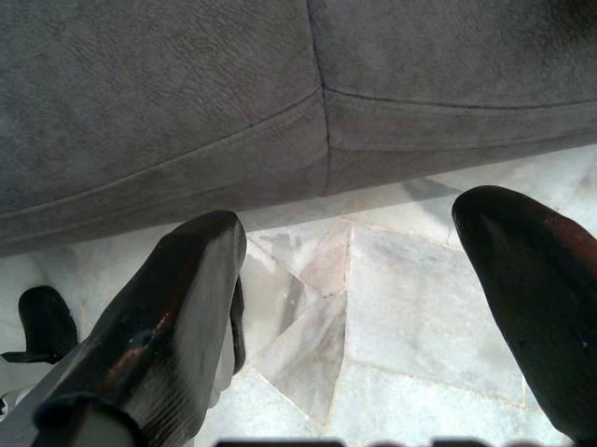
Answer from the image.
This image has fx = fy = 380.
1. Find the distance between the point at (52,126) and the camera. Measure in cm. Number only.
21.9
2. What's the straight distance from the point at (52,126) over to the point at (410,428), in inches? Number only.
26.2
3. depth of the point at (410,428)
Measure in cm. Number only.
62.0
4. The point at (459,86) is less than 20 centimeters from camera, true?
No.
